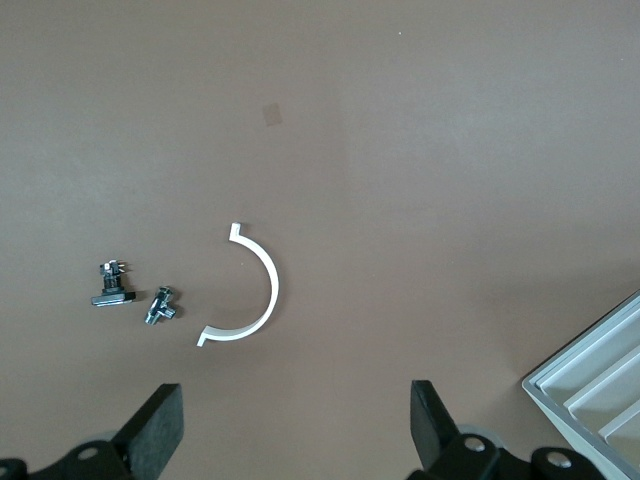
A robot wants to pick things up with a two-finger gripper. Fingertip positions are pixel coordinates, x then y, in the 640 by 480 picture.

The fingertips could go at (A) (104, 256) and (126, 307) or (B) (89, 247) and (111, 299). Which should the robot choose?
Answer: A

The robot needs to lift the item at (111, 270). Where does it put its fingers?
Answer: [[88, 294], [129, 277]]

